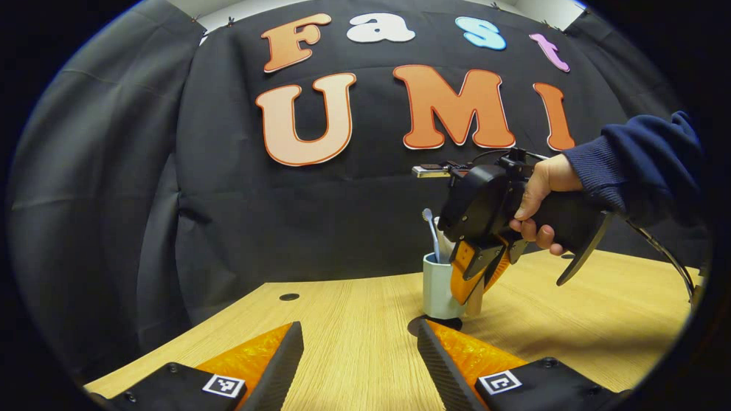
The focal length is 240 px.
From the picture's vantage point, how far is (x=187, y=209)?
583 mm

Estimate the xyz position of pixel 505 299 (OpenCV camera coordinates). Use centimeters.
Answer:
(30.2, 21.9, 40.2)

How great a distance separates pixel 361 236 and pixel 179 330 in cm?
65.3

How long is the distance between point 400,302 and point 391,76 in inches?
27.26

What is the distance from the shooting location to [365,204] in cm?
64.0

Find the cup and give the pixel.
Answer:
(438, 288)

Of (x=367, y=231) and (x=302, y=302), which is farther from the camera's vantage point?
(x=367, y=231)

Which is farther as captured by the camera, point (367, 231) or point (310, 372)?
point (367, 231)

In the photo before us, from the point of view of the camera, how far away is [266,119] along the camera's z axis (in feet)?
2.08

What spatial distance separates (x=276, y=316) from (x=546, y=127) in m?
1.00

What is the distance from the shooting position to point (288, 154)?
2.102 feet

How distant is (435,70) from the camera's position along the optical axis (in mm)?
600

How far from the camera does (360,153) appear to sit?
63.0cm

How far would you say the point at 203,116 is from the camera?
0.60 meters

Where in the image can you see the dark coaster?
(450, 323)

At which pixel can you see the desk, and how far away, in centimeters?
(358,388), 20.2 centimeters

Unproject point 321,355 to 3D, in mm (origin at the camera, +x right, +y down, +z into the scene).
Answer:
(-65, 253, 282)

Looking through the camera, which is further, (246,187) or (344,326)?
(246,187)

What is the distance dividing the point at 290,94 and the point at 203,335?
2.452 feet

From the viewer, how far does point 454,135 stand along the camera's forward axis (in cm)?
61.3
